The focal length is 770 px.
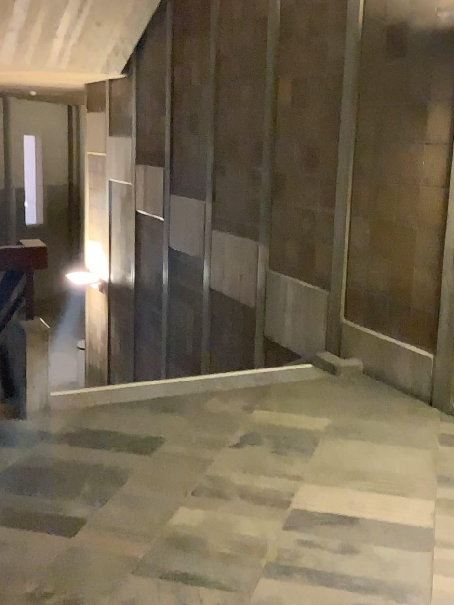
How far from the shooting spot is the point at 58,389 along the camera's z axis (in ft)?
15.6

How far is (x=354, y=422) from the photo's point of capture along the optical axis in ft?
14.1

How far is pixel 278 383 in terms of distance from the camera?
16.3 feet

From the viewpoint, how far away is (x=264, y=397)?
4670mm

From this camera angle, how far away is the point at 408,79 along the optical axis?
466cm

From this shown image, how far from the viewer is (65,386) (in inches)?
191

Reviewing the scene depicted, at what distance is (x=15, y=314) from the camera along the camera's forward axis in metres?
4.35

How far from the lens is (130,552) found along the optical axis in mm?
2923

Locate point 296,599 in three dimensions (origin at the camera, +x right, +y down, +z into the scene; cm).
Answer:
(24, 101, 265)

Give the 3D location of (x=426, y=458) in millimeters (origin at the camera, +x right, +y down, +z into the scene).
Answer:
(997, 780, 3825)

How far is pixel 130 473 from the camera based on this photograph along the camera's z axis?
11.8 feet

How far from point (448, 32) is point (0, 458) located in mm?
3311

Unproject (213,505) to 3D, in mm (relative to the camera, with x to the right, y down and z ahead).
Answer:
(-54, 858, 3300)
